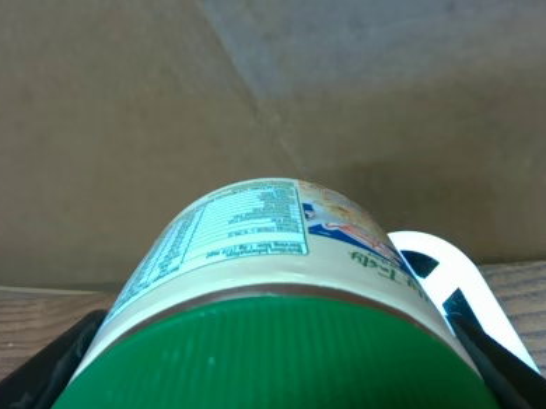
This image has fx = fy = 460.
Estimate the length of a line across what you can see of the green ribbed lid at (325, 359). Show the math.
Actual span ≈ 5.0 cm
Opposite edges: (95, 359), (461, 359)
Apparent span = 461 − 95 = 366 px
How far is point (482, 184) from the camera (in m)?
0.184
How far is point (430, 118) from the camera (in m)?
0.164
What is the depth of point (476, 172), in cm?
17.9
